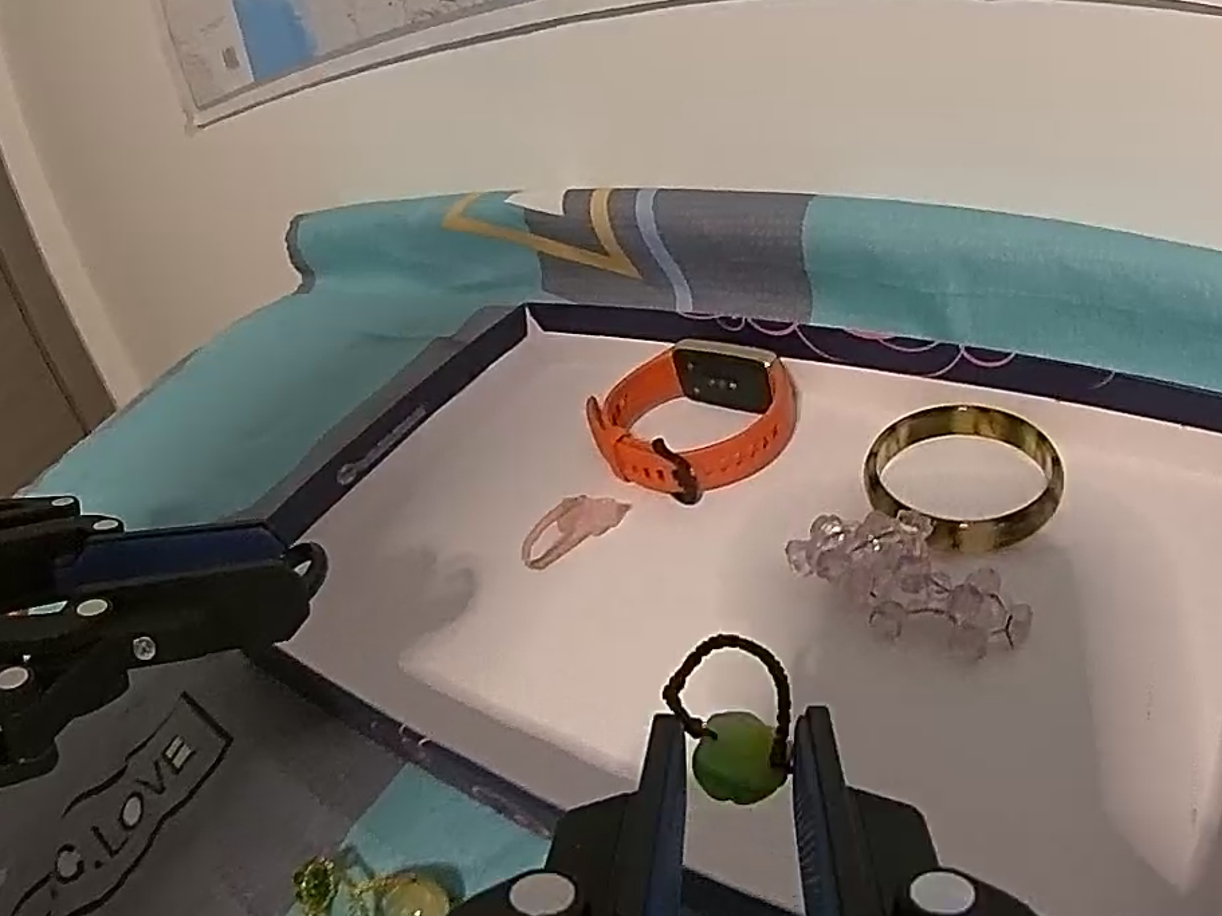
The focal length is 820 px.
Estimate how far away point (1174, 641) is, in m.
0.192
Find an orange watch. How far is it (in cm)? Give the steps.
Position in the image: (725, 376)
Opposite edges: (608, 462), (787, 373)
Apparent size = √((787 - 608)² + (462 - 373)²) = 200 px
Actual size ≈ 6.7 cm
Distance = focal length × actual size / apparent size = 820 × 6.7 / 200 = 27.5 cm
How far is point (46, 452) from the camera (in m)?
1.052
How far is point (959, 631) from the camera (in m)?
0.202
